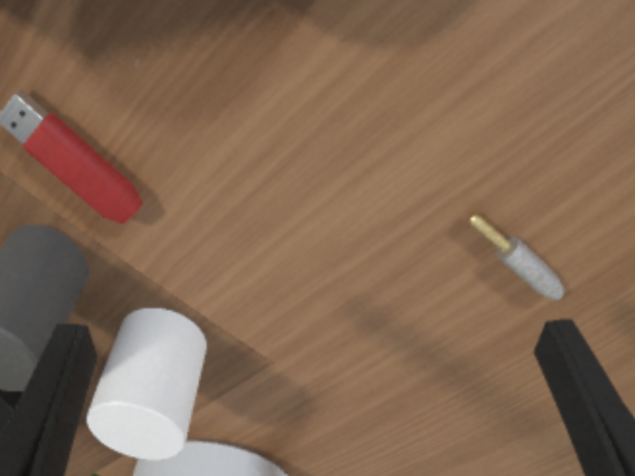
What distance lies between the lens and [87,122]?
0.492 ft

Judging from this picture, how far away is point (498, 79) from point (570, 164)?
0.037m

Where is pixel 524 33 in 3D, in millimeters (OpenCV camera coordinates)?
(54, -54, 131)

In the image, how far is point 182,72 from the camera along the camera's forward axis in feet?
0.463

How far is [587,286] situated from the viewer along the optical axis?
0.182 metres

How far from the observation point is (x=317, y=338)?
201 mm

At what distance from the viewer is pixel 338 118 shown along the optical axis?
0.489 ft

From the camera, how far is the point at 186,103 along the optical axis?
147mm

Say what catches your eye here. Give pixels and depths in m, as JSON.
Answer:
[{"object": "USB stick", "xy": [70, 158], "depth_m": 0.147}, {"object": "plug", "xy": [520, 259], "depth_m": 0.165}]

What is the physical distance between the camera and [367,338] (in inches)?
7.89

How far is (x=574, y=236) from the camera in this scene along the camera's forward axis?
0.555ft

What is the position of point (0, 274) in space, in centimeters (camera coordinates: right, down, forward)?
(-9.7, 1.0, 14.9)
